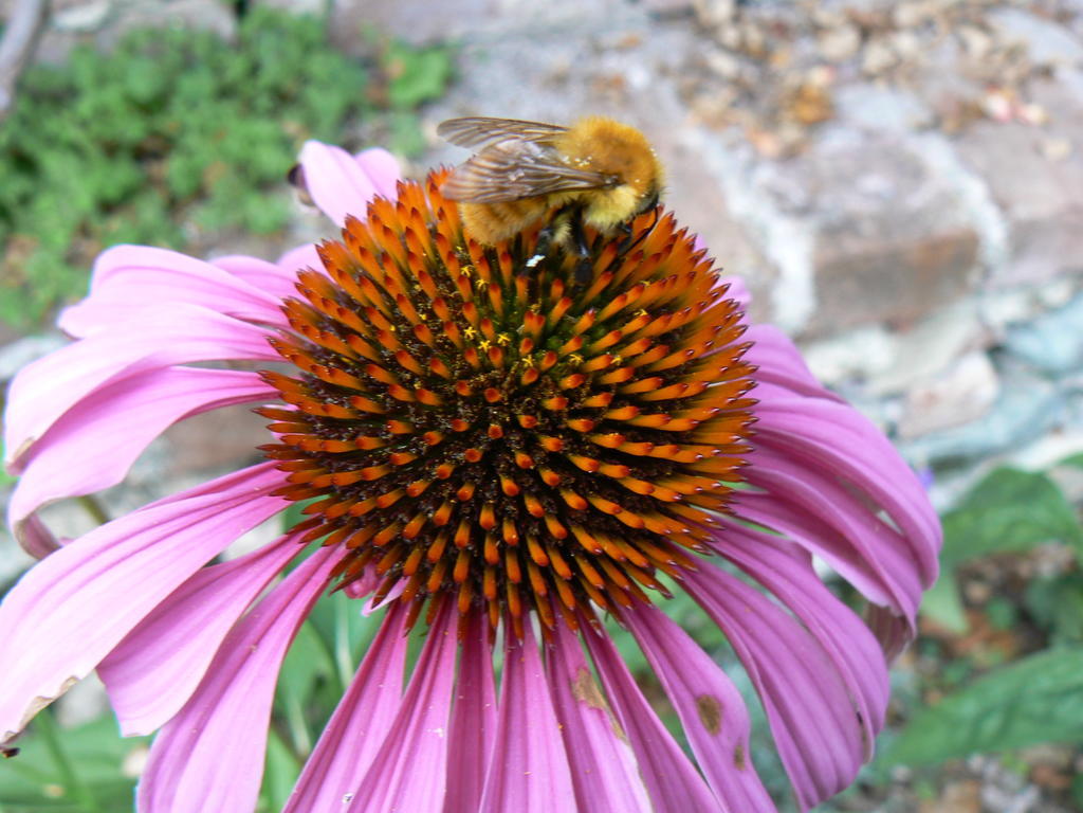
> Measure the pink petal located at (122, 361) to the bumblebee located at (549, 177), straight line. Use inches. Format: JSON
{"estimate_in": 1.3}
> How wide must the gripper open to fit around the bumblebee located at (549, 177), in inches? Format: JSON
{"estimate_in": 0.3}
> how long the bumblebee located at (549, 177) is, in inches? Format: JSON
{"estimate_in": 0.6}
> From the camera, how far is the bumblebee located at (549, 177), in inches? Format: JSON
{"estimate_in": 4.2}
